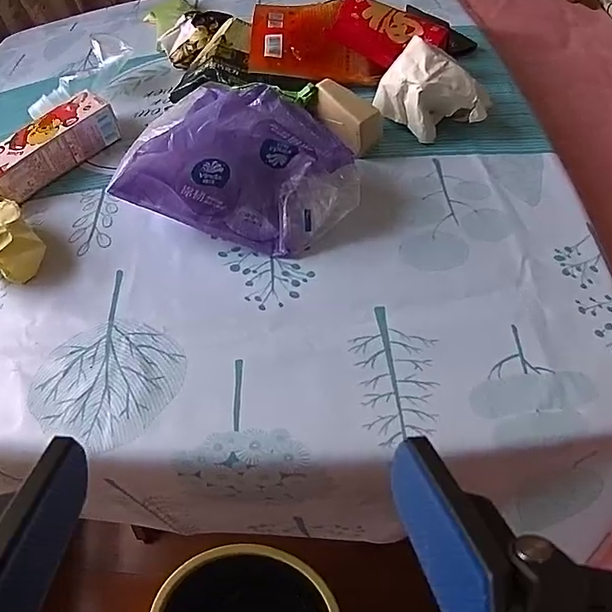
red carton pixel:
(44,147)
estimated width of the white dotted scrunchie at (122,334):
Can't see any white dotted scrunchie.
